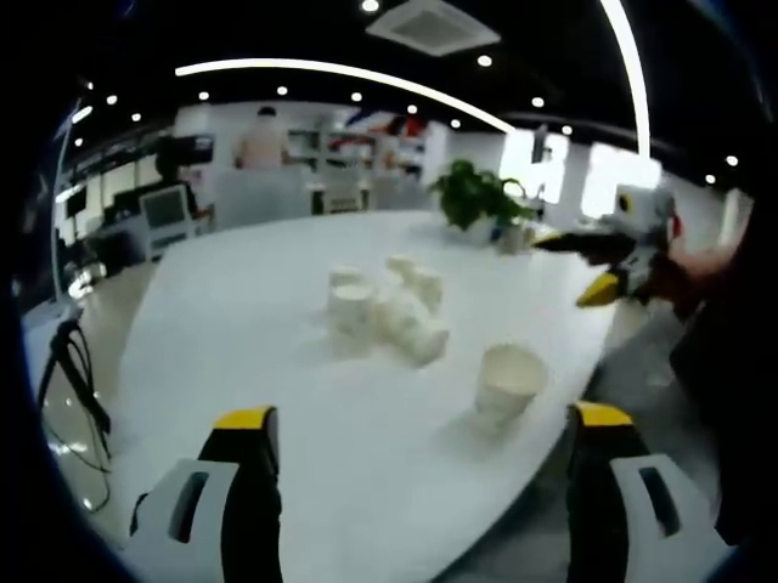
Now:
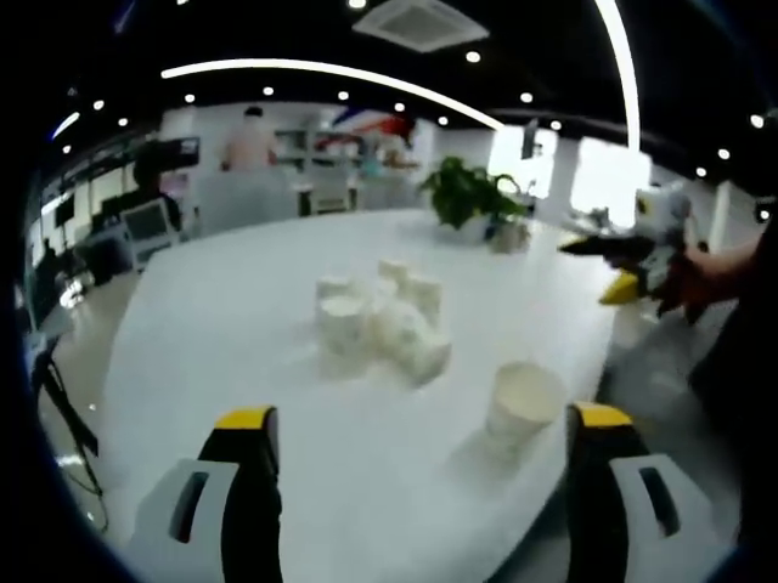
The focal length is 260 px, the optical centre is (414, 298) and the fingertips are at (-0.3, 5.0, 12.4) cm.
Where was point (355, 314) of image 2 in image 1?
[364, 300]
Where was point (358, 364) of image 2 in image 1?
[364, 346]
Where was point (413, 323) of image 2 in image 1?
[415, 311]
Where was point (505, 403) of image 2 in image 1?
[491, 380]
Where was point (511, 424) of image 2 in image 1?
[496, 398]
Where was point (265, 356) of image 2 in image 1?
[278, 340]
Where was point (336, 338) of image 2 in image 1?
[345, 322]
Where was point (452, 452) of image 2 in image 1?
[444, 429]
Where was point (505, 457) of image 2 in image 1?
[491, 431]
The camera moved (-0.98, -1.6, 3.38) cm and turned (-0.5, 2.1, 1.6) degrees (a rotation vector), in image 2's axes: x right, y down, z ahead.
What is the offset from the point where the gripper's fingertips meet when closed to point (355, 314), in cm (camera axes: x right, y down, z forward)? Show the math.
Same point in image 1: (364, 300)
Lens distortion: small
Corrected for the turn = (364, 300) rotated by (0.5, -2.1, -1.6) degrees = (354, 299)
Parallax in y = 299 − 314 = -15 px
Pixels from centre = 299 − 298 = 1 px
Depth = (focal length × move down − pixels from centre × move ahead) / parallax = (260 × (-1.6) − 1 × 3.38) / (-15) = (-416 − 3.38) / (-15) = -419.38 / (-15) = 28.0 cm
Right of the camera ≈ -6.5 cm
Down from the camera ≈ 1.8 cm
From the fingertips = (right, down, depth) − fingertips = (-6.5, 1.8, 28.0) − (-0.3, 5.0, 12.4) = (-6.2, -3.2, 15.6) cm
Would closing now pinch that exact spot? no
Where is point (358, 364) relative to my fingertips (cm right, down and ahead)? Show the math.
Same point in image 1: (364, 346)
Lens distortion: too large to triangulate
Depth ≈ 30.5 cm
Right of the camera ≈ -6.9 cm
Down from the camera ≈ 8.1 cm
From the fingertips = (right, down, depth) − fingertips = (-6.9, 8.1, 30.5) − (-0.3, 5.0, 12.4) = (-6.6, 3.1, 18.1) cm
Would closing now pinch that exact spot? no
